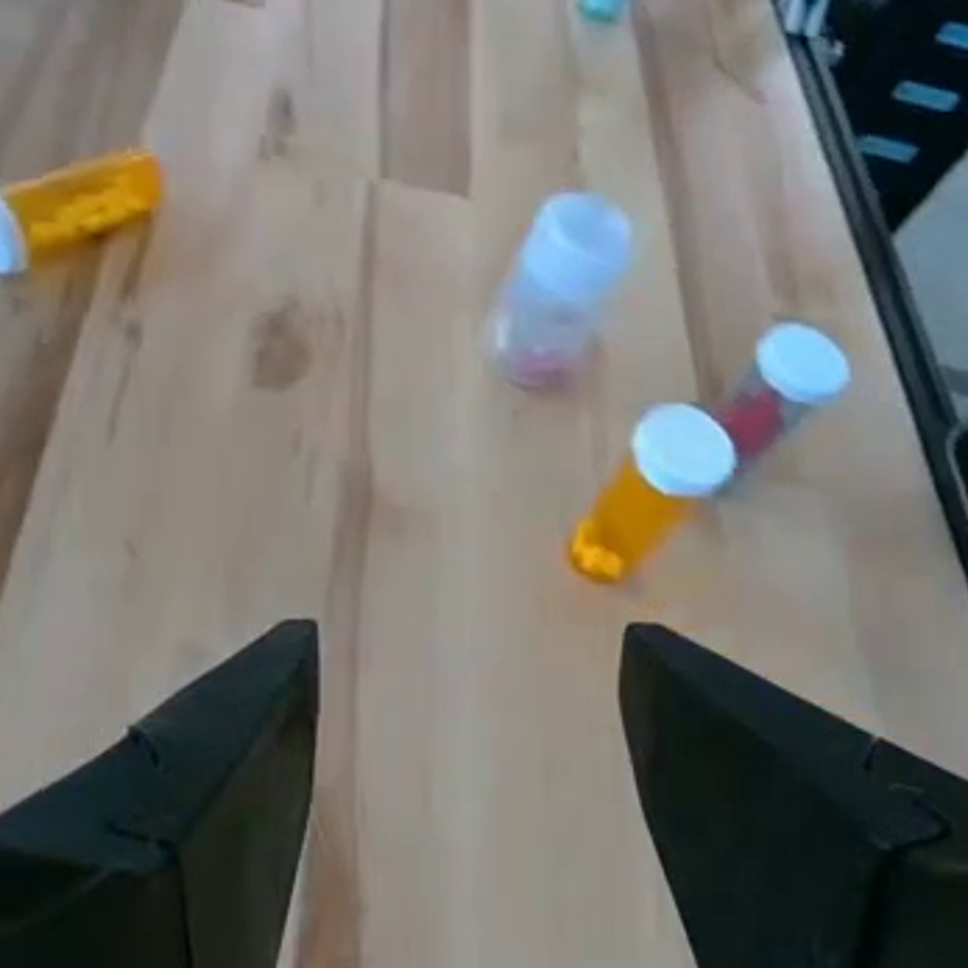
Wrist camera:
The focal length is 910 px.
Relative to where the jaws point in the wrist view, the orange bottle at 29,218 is 1.7 inches up.
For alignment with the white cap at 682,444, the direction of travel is right.
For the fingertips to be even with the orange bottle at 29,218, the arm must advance 8.2 inches.
